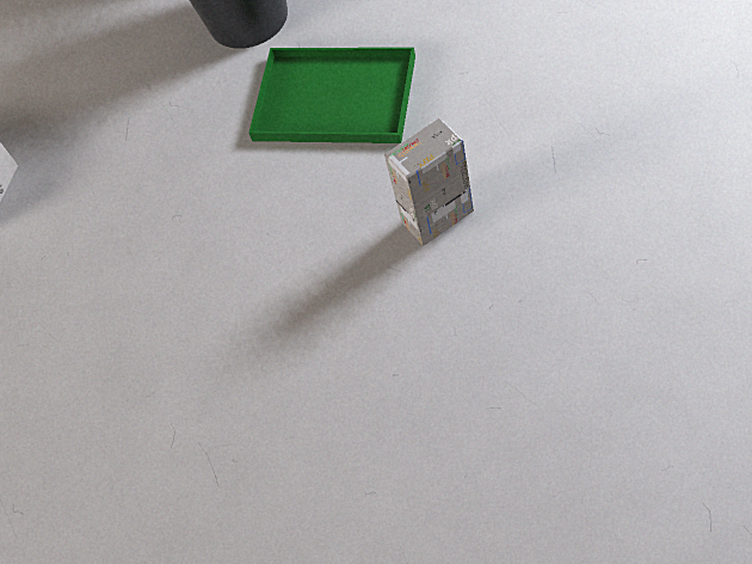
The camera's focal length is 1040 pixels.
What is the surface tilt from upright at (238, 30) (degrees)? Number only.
7
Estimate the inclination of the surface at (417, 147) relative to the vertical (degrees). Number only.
90
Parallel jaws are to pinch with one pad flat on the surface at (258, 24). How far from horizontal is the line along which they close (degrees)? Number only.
7
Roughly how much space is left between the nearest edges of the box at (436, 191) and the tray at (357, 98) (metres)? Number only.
0.05
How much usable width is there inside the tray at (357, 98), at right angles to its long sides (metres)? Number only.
0.08
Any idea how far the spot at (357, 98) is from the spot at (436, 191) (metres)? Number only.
0.14
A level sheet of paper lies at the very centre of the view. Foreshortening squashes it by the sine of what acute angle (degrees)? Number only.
58
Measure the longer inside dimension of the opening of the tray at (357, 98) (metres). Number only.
0.11
